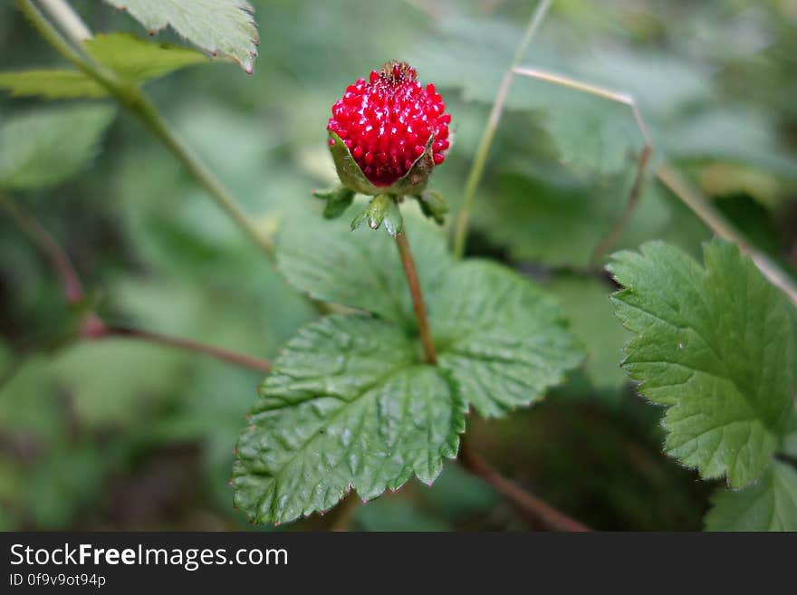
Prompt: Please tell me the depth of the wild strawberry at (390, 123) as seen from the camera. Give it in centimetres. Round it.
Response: 8 cm

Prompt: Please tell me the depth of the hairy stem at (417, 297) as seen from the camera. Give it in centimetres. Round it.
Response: 9 cm

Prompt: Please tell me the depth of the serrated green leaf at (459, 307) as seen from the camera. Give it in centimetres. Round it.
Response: 10 cm

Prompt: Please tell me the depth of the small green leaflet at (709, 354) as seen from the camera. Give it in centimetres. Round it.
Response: 8 cm

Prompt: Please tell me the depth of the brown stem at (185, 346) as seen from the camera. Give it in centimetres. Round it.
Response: 11 cm

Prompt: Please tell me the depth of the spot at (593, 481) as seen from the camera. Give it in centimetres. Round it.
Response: 13 cm

